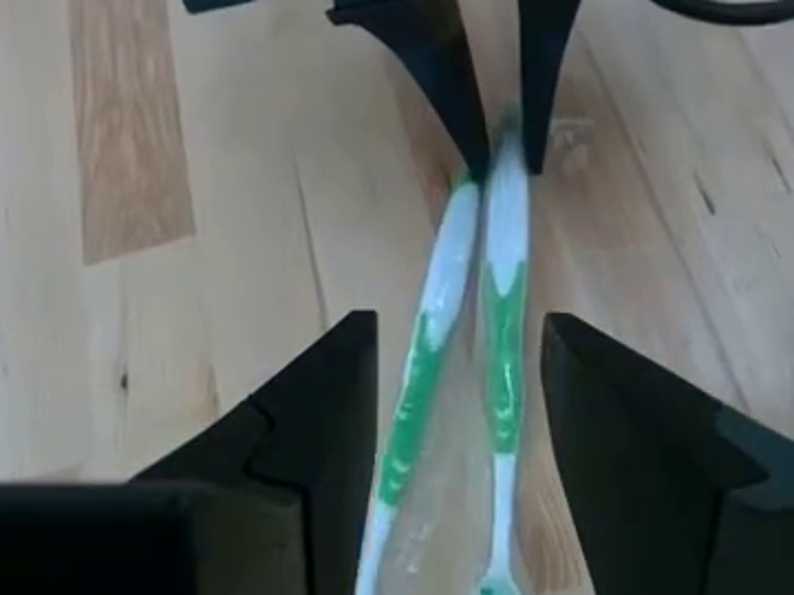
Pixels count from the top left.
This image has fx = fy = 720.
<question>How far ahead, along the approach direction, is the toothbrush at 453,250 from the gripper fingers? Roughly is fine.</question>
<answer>Roughly 5 inches.</answer>
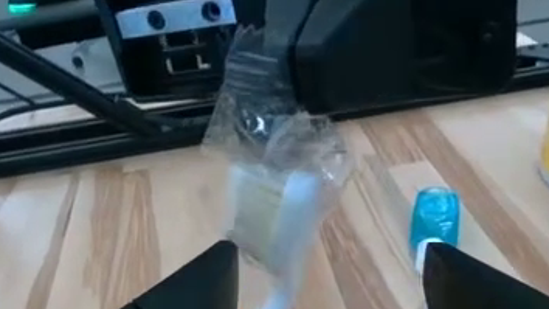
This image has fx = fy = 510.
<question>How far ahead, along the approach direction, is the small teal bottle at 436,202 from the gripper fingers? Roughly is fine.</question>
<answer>Roughly 11 inches.</answer>
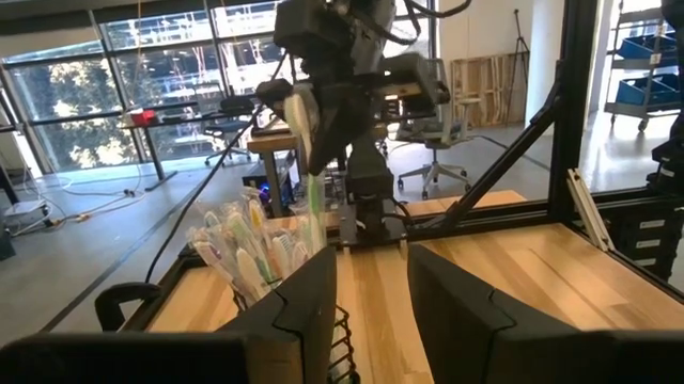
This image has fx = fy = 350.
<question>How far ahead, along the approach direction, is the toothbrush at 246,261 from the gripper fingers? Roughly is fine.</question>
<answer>Roughly 8 inches.</answer>
